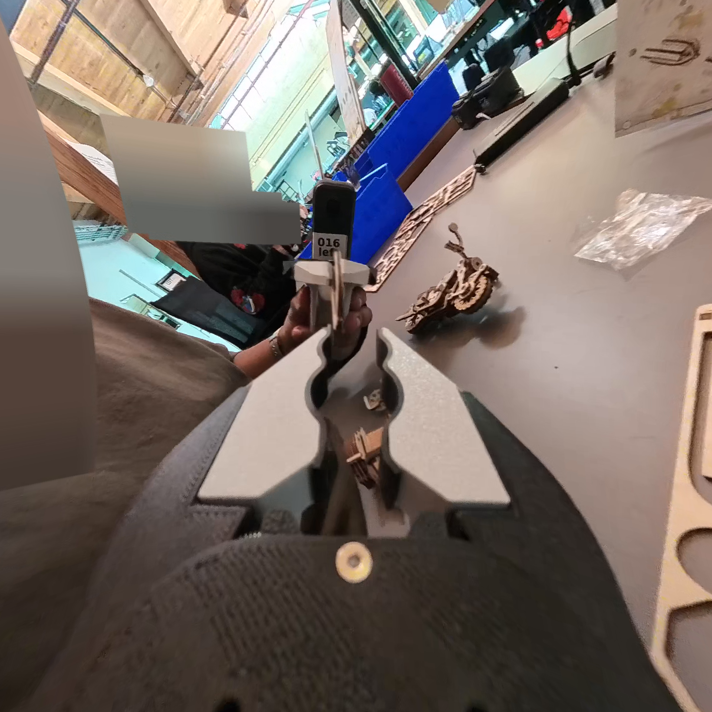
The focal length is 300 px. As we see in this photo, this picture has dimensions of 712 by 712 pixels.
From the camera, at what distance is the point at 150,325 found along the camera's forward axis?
34.3cm

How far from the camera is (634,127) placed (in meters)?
0.24

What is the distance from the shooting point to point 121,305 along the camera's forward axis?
4162mm

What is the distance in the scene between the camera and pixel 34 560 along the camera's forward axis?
0.16 meters

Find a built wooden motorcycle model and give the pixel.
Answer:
(454, 293)

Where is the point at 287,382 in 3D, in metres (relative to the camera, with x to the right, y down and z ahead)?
(-0.022, 0.009, 0.096)

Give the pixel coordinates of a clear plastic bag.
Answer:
[635, 227]

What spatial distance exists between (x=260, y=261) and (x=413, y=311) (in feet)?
3.60

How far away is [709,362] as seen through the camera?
0.455 ft

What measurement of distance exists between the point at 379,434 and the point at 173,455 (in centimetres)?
19.1

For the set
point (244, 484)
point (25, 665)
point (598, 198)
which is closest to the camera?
point (244, 484)

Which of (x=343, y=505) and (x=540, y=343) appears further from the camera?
(x=343, y=505)

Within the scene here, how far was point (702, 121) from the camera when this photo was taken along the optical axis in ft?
0.72

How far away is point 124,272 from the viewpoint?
476.9 centimetres

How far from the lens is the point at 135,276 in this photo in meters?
4.93

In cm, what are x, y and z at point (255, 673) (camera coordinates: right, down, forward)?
(-1.3, 4.2, 3.9)

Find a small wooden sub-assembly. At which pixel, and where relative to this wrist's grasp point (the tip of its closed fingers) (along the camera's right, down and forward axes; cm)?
[366,451], offset (0.8, 9.0, 8.6)

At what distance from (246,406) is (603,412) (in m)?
0.18

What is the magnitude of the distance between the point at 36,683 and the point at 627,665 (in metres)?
0.23

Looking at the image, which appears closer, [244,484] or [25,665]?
[244,484]
